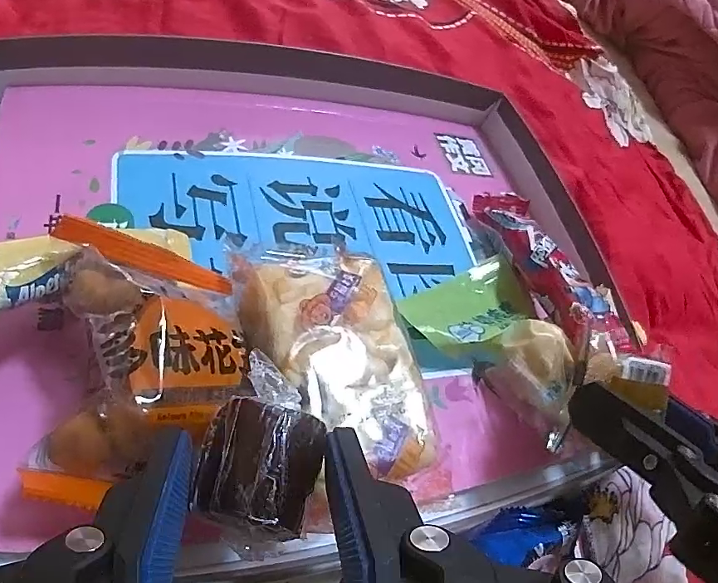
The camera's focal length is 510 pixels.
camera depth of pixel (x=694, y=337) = 338 millimeters
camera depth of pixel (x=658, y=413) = 173 millimeters
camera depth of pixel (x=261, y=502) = 104 millimeters
